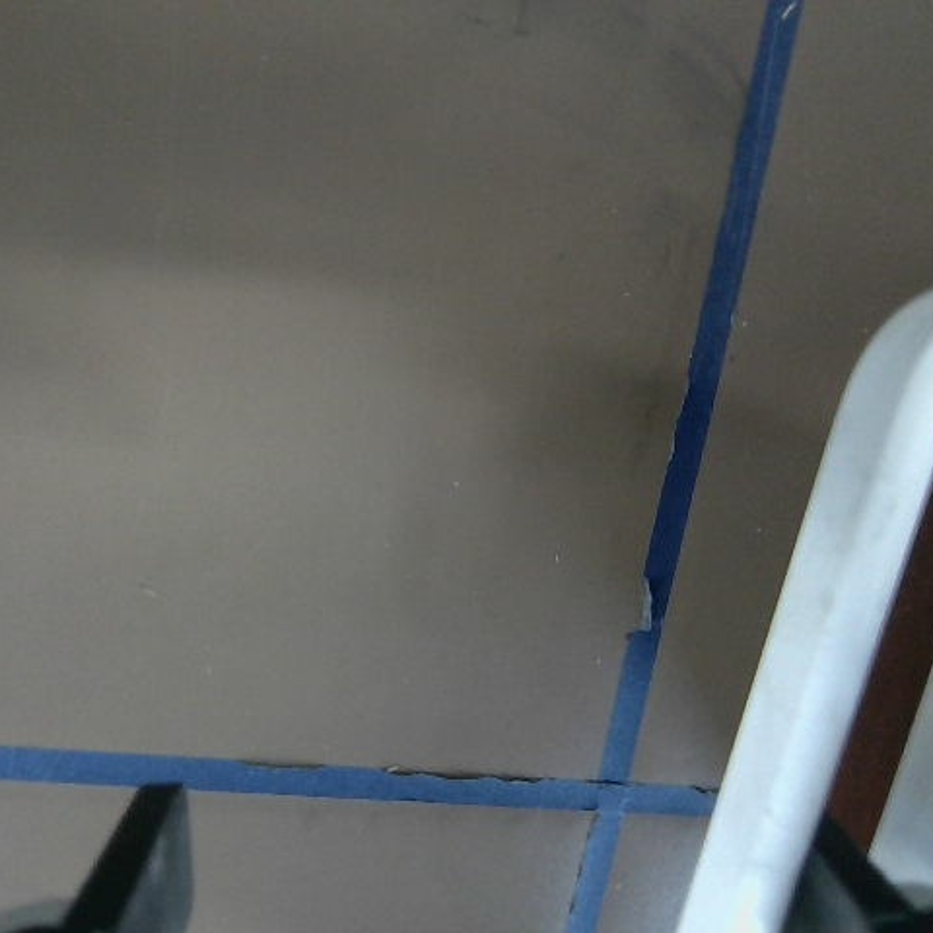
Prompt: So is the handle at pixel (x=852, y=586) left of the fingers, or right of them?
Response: Right, that's it.

